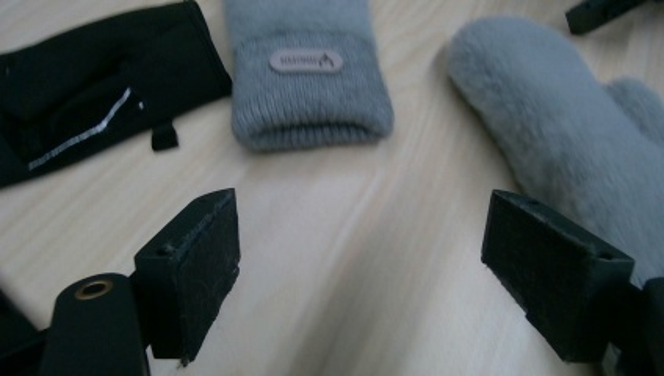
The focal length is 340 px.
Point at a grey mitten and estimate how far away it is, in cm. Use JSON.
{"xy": [310, 91], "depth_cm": 16.7}
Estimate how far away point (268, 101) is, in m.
0.167
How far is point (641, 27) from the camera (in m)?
0.249
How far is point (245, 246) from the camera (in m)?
0.163
